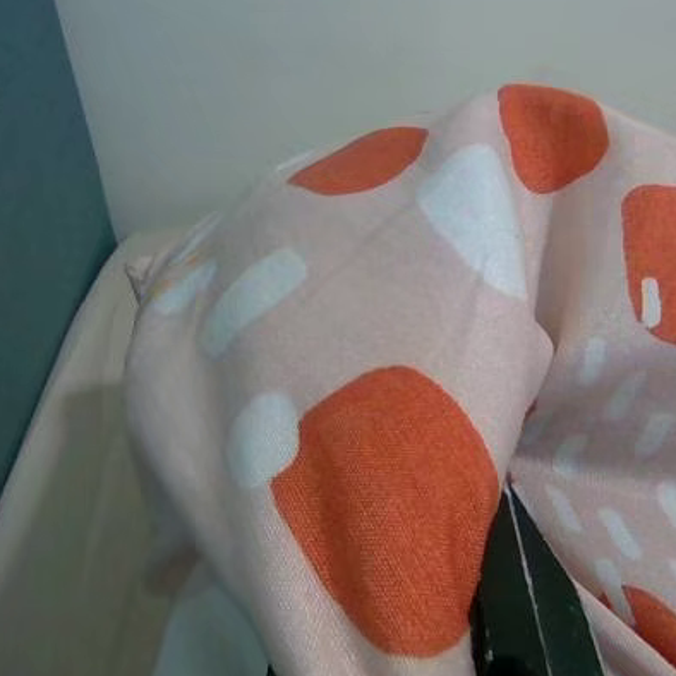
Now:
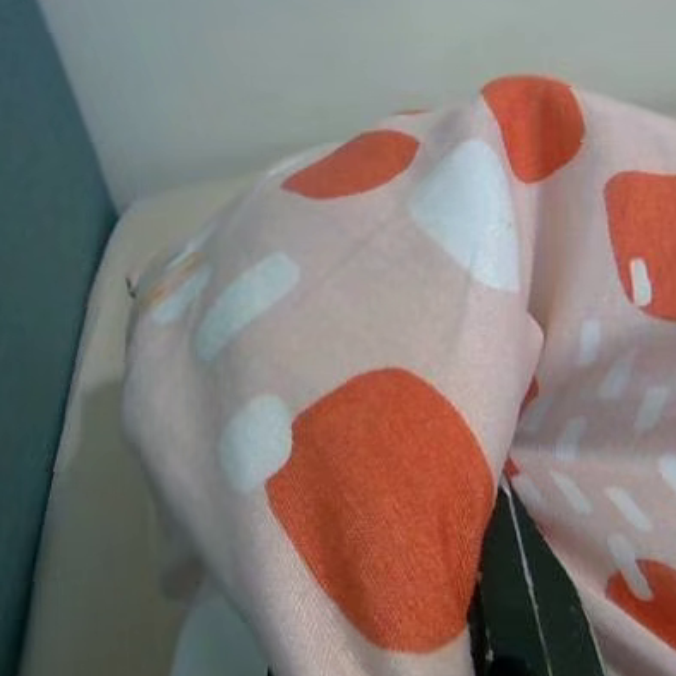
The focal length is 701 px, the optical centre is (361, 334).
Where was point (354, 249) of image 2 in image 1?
moved
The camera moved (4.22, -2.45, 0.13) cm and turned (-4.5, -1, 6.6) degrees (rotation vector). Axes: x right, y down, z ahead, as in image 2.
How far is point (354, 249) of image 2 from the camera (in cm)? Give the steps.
Match in image 1: it moved, so can't triangulate
Depth ~ 10.0 cm
